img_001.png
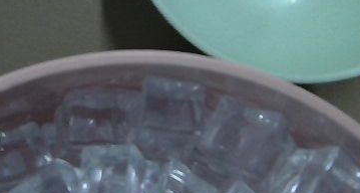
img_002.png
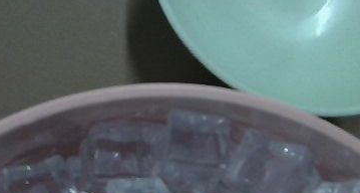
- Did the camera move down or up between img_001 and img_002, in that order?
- up
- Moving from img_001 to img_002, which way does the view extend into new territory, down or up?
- up
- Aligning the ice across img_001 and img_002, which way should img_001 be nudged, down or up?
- down
